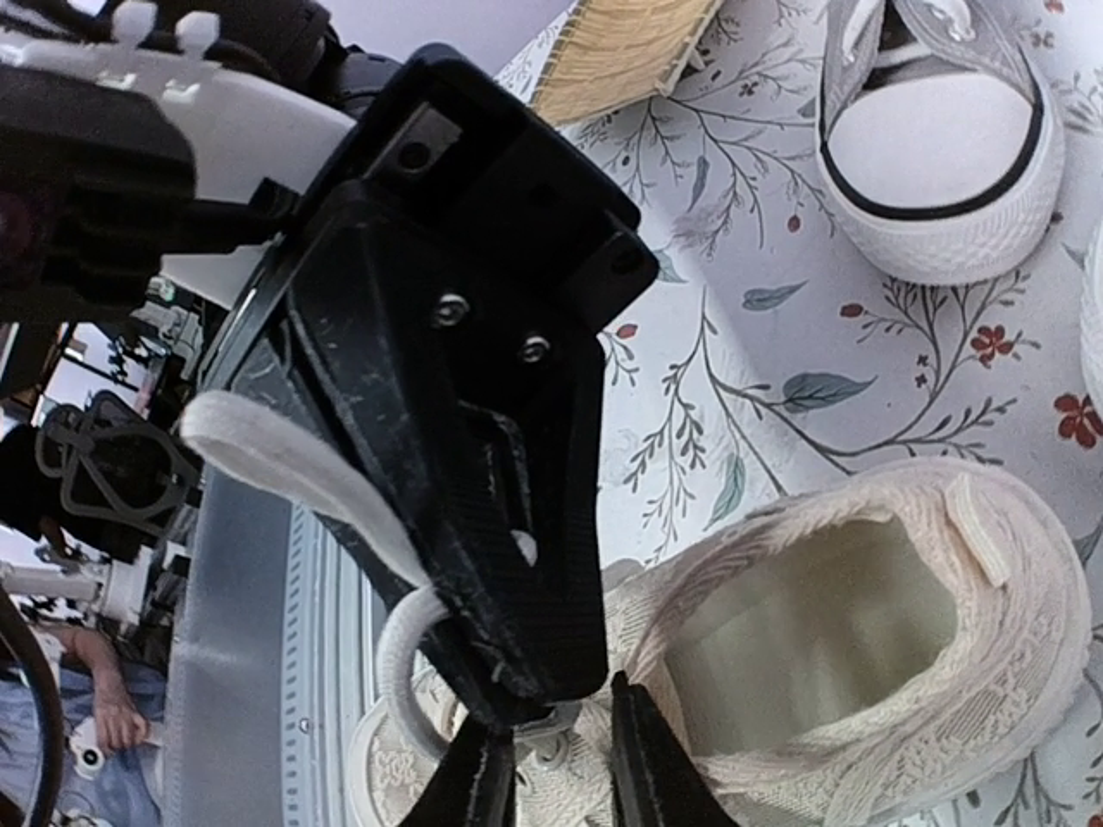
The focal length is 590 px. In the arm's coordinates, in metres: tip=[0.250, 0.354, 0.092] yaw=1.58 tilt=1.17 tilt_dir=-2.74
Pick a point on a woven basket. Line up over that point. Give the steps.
Woven basket: at (623, 52)
Spot straight below the gripper: (562, 710)
Error right in the image ≈ 0.004 m
Error up in the image ≈ 0.373 m
Image right, in the arm's axes = (cos(yaw), sin(yaw)) = (cos(1.58), sin(1.58)) = (-0.009, 1.000)
Image up, in the arm's axes = (-sin(yaw), cos(yaw)) = (-1.000, -0.009)
Move = error right × image right + error up × image up = 0.004 × (-0.009, 1.000) + 0.373 × (-1.000, -0.009) = (-0.373, 0.001) m
New position = tip + move = (0.250, 0.354) + (-0.373, 0.001) = (-0.123, 0.355) m
Length of the move = √((-0.373)² + 0.001²) = 0.373 m
Lined up before moving (within 0.02 m)? 0.373 ≥ 0.02, so no
